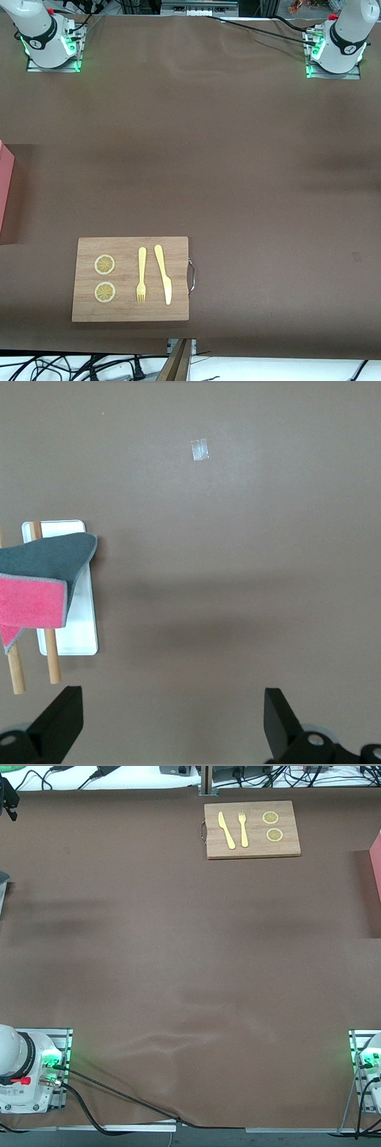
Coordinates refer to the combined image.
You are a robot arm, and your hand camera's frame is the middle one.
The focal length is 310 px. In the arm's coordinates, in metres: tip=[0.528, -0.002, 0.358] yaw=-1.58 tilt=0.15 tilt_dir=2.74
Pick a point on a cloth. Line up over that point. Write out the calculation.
Cloth: pixel (32, 591)
Where the gripper would land: (200, 565)
Error right in the picture: about -0.218 m
Error up in the picture: about -0.008 m
Picture right, in the arm's axes = (cos(yaw), sin(yaw)) = (cos(-1.58), sin(-1.58)) = (-0.009, -1.000)
Picture up, in the arm's axes = (-sin(yaw), cos(yaw)) = (1.000, -0.009)
Move = error right * picture right + error up * picture up = -0.218 * (-0.009, -1.000) + (-0.008) * (1.000, -0.009) = (-0.006, 0.218) m
Goal = tip + move = (0.528, -0.002) + (-0.006, 0.218) = (0.522, 0.216) m
Distance to move = sqrt((-0.006)^2 + 0.218^2) = 0.218 m
Already lined up (within 0.02 m)? 0.218 >= 0.02, so no
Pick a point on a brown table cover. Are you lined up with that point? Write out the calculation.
Brown table cover: pixel (279, 566)
Where the gripper would land: (200, 565)
Error right in the picture: about 0.131 m
Error up in the picture: about -0.001 m
Picture right, in the arm's axes = (cos(yaw), sin(yaw)) = (cos(-1.58), sin(-1.58)) = (-0.009, -1.000)
Picture up, in the arm's axes = (-sin(yaw), cos(yaw)) = (1.000, -0.009)
Move = error right * picture right + error up * picture up = 0.131 * (-0.009, -1.000) + (-0.001) * (1.000, -0.009) = (-0.002, -0.131) m
Goal = tip + move = (0.528, -0.002) + (-0.002, -0.131) = (0.526, -0.133) m
Distance to move = sqrt((-0.002)^2 + (-0.131)^2) = 0.131 m
Lined up (within 0.02 m)? 0.131 >= 0.02, so no
